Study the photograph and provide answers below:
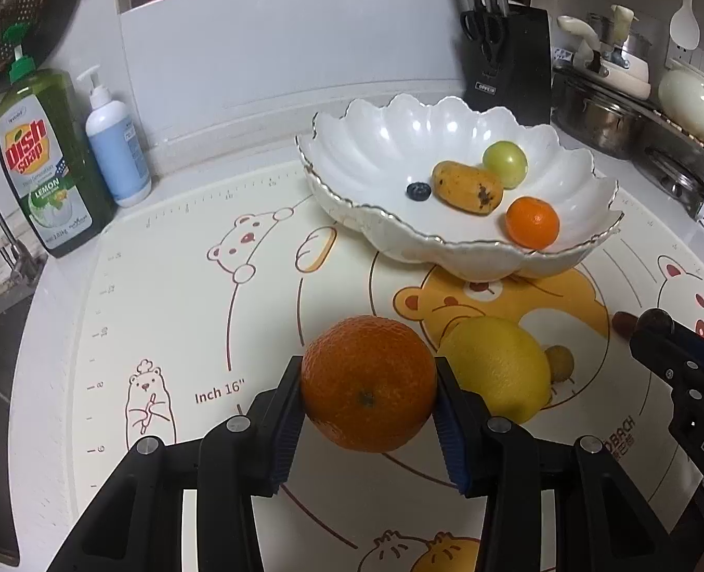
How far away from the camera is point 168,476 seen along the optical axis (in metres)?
0.062

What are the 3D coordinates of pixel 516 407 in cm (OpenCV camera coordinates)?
(7.0, 5.3, 11.7)

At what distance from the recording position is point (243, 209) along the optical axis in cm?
29.8

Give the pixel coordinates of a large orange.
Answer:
[369, 384]

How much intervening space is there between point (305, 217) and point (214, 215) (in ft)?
0.318

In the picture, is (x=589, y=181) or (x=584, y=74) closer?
(x=589, y=181)

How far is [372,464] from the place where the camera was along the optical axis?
0.476 feet

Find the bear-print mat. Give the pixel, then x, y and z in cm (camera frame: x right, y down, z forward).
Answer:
(173,295), at (-14.2, 0.7, 22.6)

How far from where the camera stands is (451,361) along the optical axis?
0.135 m

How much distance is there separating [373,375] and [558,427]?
0.460 ft

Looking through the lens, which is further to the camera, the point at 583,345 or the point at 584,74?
the point at 584,74

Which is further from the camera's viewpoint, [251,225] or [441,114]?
[441,114]

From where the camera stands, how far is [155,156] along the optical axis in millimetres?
350

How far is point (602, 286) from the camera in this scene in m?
0.216

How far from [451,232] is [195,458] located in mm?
237

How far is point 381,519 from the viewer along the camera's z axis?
0.125 meters

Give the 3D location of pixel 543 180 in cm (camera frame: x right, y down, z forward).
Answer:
(20.5, -11.4, 28.6)

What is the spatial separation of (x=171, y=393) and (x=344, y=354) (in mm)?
146

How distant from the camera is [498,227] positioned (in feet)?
0.827
